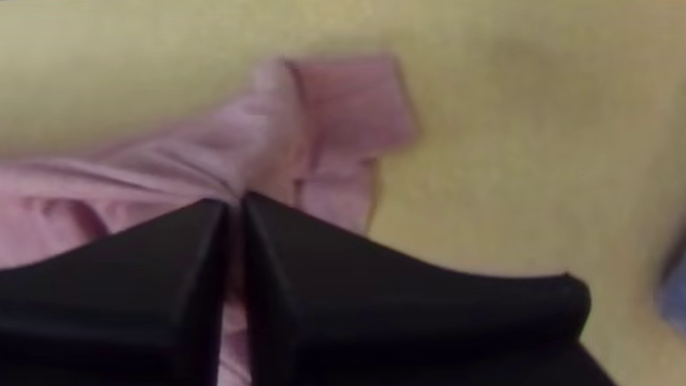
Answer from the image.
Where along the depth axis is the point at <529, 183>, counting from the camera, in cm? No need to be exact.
approx. 19 cm

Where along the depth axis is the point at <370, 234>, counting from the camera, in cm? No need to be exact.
approx. 18 cm

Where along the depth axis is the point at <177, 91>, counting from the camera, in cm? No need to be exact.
approx. 18 cm

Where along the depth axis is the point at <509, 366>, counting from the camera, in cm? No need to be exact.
approx. 5 cm

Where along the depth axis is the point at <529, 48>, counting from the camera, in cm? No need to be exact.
approx. 19 cm

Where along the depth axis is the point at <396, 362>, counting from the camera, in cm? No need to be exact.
approx. 5 cm

